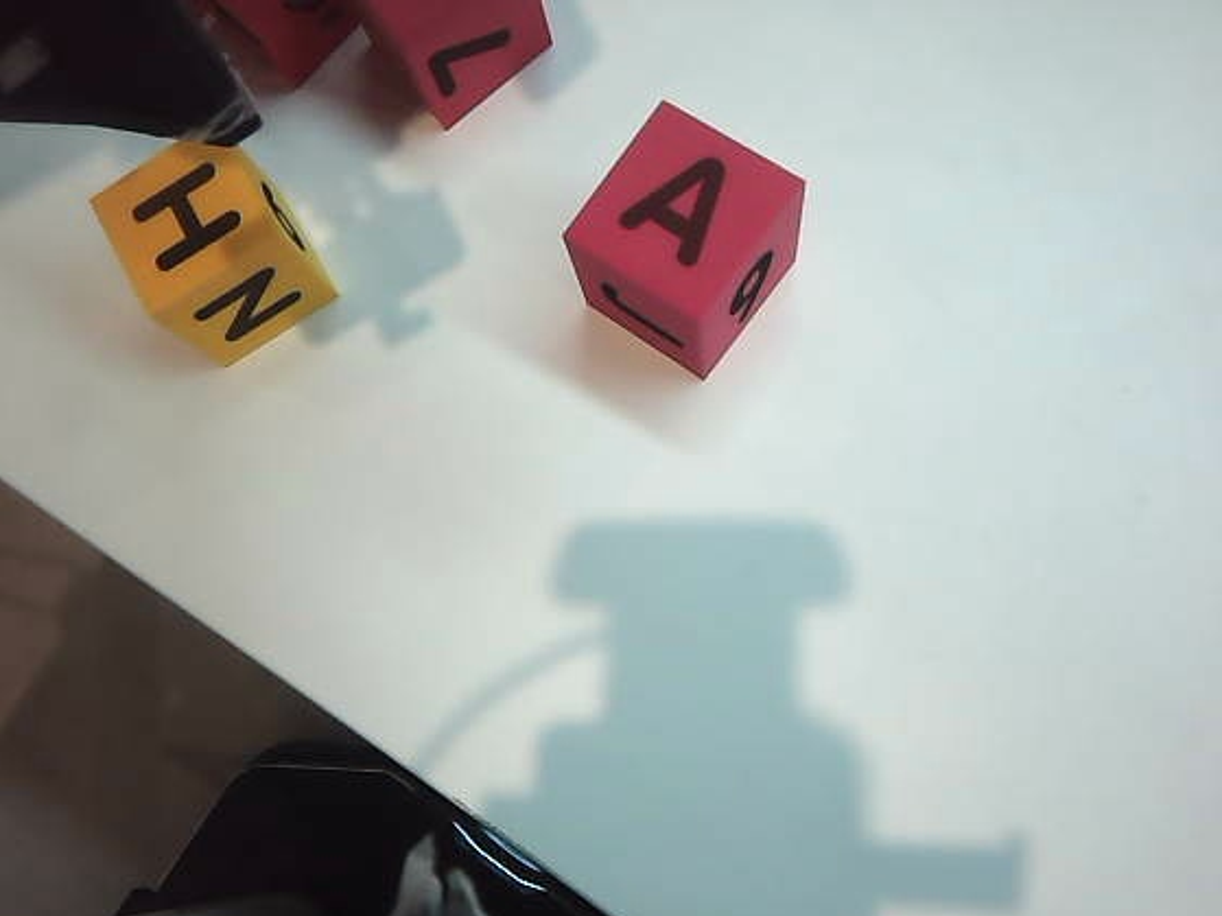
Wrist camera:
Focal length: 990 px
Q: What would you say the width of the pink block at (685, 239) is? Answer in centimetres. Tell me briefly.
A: To fit around the pink block at (685, 239), the fingers should spread 6.4 centimetres.
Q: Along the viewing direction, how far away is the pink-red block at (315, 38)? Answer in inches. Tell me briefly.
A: The z-distance from the camera to the pink-red block at (315, 38) is 14.4 inches.
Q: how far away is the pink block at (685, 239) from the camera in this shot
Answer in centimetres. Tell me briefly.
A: Measured from the camera, the pink block at (685, 239) is 28.5 centimetres away.
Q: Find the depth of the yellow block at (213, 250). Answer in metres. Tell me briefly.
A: The yellow block at (213, 250) sits 0.314 metres from the camera.
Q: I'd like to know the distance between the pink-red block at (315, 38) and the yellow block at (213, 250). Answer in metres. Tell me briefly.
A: The distance from the pink-red block at (315, 38) to the yellow block at (213, 250) is 0.107 metres.
